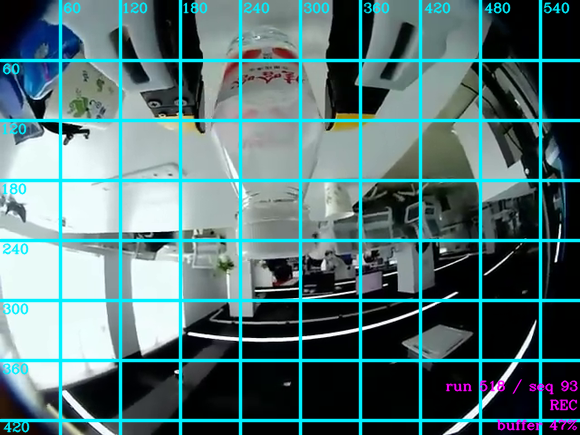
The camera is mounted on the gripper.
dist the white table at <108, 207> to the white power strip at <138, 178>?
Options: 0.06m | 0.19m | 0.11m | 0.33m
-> 0.33m
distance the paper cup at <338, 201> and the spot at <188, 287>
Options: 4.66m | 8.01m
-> 4.66m
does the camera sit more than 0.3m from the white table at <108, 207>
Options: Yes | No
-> Yes
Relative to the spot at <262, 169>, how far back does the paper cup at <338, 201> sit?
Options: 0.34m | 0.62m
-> 0.34m
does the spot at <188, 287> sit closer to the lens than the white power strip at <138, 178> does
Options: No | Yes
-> No
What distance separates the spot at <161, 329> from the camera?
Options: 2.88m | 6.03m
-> 2.88m
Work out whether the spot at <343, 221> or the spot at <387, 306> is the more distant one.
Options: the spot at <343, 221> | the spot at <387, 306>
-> the spot at <387, 306>
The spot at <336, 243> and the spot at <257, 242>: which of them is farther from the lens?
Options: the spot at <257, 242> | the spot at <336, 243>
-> the spot at <336, 243>
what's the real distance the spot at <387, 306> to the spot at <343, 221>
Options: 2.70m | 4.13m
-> 4.13m
